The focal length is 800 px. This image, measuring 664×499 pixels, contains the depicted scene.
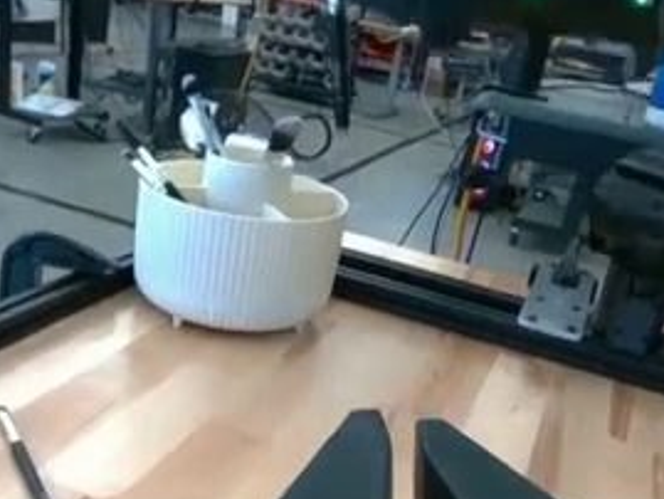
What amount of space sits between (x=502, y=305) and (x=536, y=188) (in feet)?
1.002

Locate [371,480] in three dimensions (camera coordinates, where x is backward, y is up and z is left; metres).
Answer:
(-0.082, -0.024, -0.004)

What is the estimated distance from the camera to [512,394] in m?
0.543

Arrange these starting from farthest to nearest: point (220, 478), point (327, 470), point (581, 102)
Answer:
point (581, 102), point (220, 478), point (327, 470)

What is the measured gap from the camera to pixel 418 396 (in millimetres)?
516

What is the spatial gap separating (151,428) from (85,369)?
2.85 inches

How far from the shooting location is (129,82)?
4.876 m

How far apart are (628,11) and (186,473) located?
1.141 feet

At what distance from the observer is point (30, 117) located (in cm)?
429.9

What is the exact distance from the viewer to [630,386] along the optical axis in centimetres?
58.5

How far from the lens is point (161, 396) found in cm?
46.3

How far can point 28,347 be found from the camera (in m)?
0.491

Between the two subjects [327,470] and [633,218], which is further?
[633,218]

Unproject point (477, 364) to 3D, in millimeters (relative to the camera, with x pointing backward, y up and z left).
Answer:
(-578, -84, -106)

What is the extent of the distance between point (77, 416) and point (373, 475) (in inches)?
14.95

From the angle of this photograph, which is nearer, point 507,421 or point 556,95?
point 507,421

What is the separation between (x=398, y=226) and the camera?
3.887 meters

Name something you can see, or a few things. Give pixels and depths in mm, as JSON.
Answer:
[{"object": "cup", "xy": [238, 258], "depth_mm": 524}]
